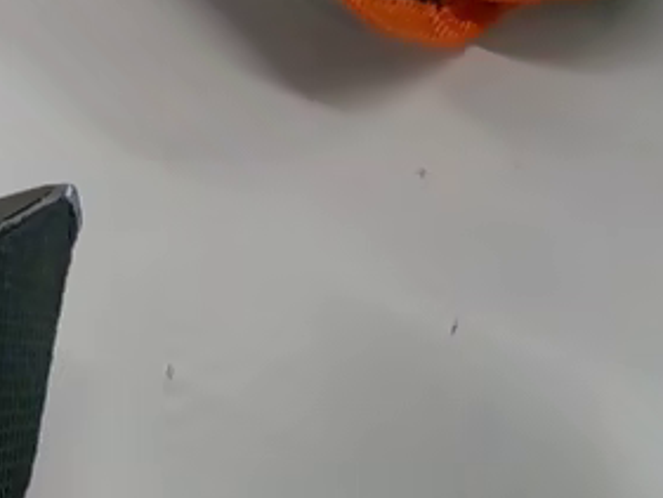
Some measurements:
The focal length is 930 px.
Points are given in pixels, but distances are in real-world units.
The distance separating the spot at pixel (399, 378) and the spot at pixel (317, 369) is roughly 0.012 m.
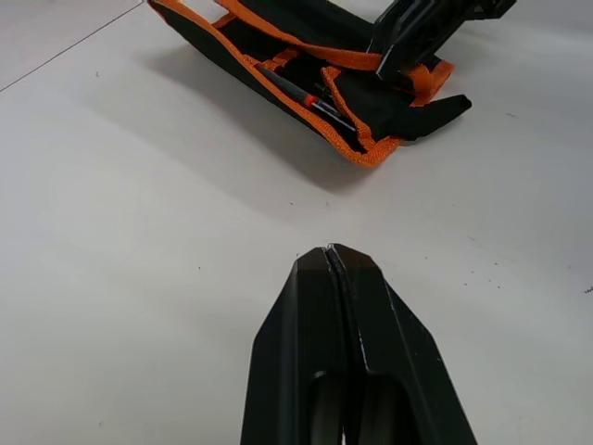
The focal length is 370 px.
The distance separating the spot at pixel (208, 155) and the spot at pixel (346, 70) is roughly 0.101 m.
